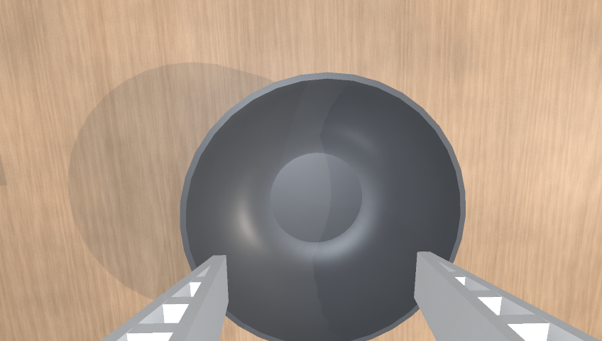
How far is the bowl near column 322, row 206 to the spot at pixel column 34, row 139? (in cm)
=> 18.0 cm
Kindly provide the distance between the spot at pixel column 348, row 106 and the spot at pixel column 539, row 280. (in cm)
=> 19.6 cm
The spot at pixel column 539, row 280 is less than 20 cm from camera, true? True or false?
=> false
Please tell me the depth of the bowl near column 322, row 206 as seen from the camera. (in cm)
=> 23.3 cm
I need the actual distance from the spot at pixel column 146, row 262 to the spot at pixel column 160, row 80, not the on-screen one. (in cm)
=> 11.7 cm
